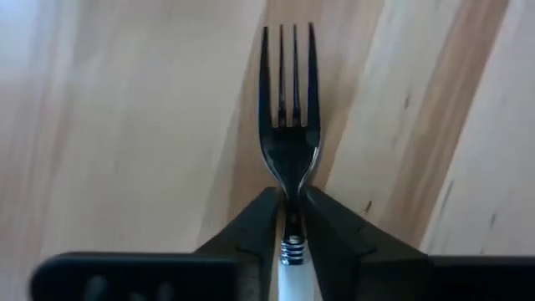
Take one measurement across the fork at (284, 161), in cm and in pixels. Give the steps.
Physical size ≈ 1.8 cm
Endpoints: (265, 162), (316, 160)
Size in pixels = sqrt((316 - 265)^2 + (162 - 160)^2) = 51 px
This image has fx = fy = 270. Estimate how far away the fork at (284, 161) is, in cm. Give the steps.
Depth = focal length * physical size / size in pixels = 270 * 1.8 / 51 = 9.5 cm
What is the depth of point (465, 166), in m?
0.097
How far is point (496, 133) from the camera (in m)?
0.096
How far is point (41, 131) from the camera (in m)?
0.102
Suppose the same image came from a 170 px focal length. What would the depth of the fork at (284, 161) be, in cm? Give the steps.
Depth = focal length * physical size / size in pixels = 170 * 1.8 / 51 = 6.0 cm
